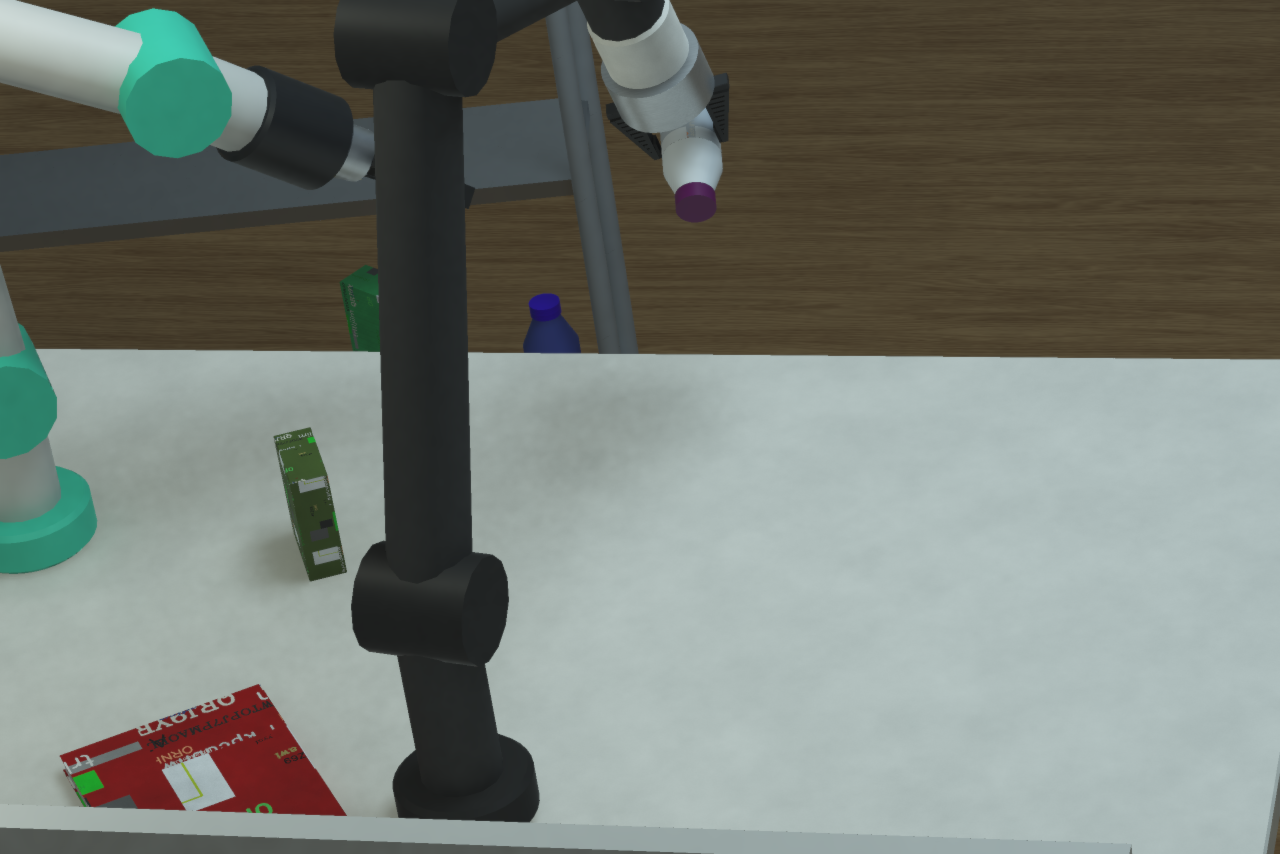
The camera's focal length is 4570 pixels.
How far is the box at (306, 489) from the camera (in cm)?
340.4
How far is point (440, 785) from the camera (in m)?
3.092
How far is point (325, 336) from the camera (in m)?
5.301
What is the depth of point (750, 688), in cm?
321.2
